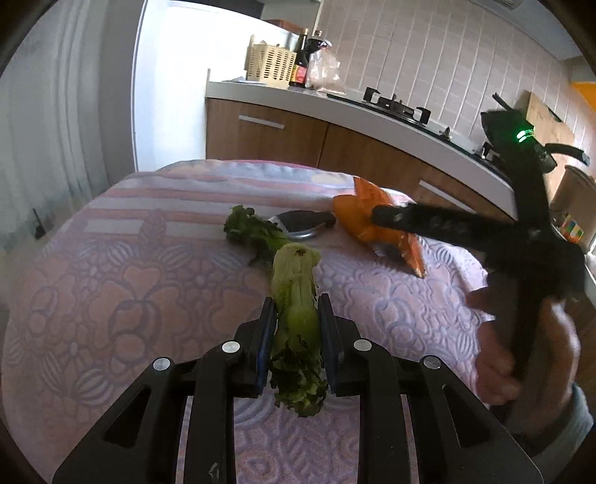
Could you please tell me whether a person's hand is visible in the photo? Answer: Yes, a person's hand is visible on the right side.
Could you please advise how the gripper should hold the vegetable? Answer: Gently, to avoid crushing it.
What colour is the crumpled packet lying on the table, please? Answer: The crumpled packet is orange.
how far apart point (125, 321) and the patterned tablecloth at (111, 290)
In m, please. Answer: 0.031
